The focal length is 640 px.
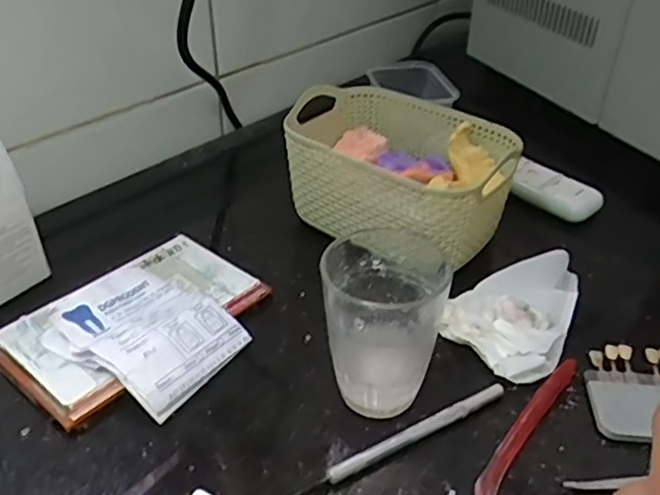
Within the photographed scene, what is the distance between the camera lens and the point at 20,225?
0.46 m

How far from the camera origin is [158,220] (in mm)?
731

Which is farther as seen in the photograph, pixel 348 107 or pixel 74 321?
pixel 348 107

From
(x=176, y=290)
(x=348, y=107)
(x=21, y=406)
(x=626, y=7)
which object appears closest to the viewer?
(x=21, y=406)

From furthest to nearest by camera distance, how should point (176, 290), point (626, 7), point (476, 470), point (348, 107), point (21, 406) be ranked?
1. point (626, 7)
2. point (348, 107)
3. point (176, 290)
4. point (21, 406)
5. point (476, 470)

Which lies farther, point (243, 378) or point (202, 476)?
point (243, 378)

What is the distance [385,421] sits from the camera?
1.190ft

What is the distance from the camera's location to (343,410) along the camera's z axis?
1.215 feet

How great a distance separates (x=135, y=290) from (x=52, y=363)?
0.07 meters

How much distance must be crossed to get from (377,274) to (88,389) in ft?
0.57

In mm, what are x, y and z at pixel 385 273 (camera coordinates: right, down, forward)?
(32, 15, 366)

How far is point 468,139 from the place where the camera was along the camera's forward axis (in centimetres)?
50.0

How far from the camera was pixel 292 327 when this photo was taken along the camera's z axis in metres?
0.43

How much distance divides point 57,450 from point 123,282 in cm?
11.8

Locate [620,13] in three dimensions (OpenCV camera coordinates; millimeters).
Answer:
(277, -223, 602)

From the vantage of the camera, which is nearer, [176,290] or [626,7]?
[176,290]

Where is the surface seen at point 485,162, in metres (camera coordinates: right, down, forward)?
(0.119, -0.064, 0.486)

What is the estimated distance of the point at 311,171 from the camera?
1.566ft

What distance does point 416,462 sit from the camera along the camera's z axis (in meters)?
0.34

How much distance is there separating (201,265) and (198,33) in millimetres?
291

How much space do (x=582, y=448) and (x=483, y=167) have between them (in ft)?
0.73

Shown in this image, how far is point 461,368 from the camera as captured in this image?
1.311 feet

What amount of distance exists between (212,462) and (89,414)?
7.7cm
